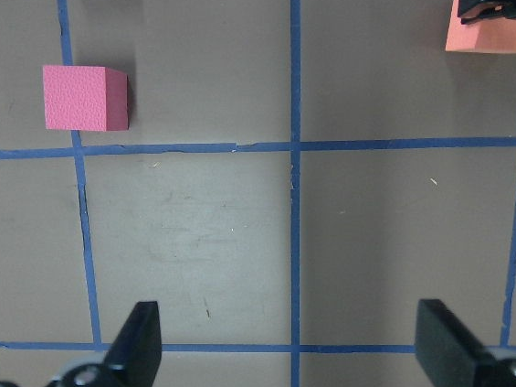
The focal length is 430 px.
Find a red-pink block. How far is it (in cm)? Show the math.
Position in the image: (85, 99)
Edges: (44, 98), (129, 98)
Size in the image = 129 - 44 = 85 px
Actual size: about 8.2 cm
Distance from the camera = focal length * actual size / size in the image = 430 * 8.2 / 85 = 41.5 cm
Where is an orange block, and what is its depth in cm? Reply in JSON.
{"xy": [495, 28], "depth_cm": 36.5}
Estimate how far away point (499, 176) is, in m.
0.451
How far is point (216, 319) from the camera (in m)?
0.504
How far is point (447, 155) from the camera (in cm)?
45.0
